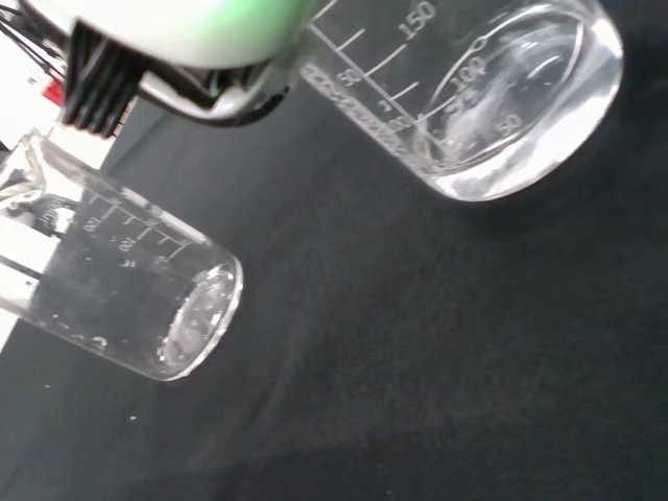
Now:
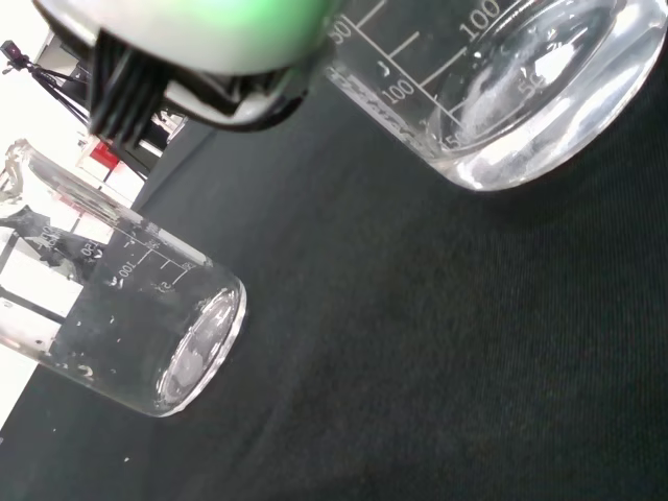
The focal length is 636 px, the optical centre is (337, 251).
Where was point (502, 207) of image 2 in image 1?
[480, 216]
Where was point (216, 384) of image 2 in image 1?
[219, 354]
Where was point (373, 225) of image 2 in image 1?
[363, 218]
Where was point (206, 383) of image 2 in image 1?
[208, 352]
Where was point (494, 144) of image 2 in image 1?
[476, 167]
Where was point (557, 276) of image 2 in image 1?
[527, 284]
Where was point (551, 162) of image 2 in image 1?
[523, 183]
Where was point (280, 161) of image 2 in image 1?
[264, 137]
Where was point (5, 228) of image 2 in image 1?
[25, 217]
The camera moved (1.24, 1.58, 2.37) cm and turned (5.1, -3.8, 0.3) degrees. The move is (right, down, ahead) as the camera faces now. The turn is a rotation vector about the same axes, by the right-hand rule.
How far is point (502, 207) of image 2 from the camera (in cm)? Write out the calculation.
Match in image 1: (480, 216)
Lens distortion: small
With the camera's turn undone = (480, 216) rotated by (-5.1, 3.8, -0.3) degrees = (525, 272)
Shift in y = 272 - 207 = 65 px
Pixels from centre = 272 - 251 = 21 px
Depth = (focal length * move down - pixels from centre * move ahead) / shift = (636 * 1.58 - 21 * 2.37) / 65 = (1004.88 - 49.77) / 65 = 955.11 / 65 = 14.7 cm
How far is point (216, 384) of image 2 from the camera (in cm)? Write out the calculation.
Match in image 1: (219, 354)
Lens distortion: small
With the camera's turn undone = (219, 354) rotated by (-5.1, 3.8, -0.3) degrees = (261, 412)
Shift in x = 261 - 216 = 45 px
Pixels from centre = 261 - 337 = -76 px
Depth = (focal length * move right - pixels from centre * move ahead) / shift = (636 * 1.24 - (-76) * 2.37) / 45 = (788.64 - (-180.12)) / 45 = 968.76 / 45 = 21.5 cm
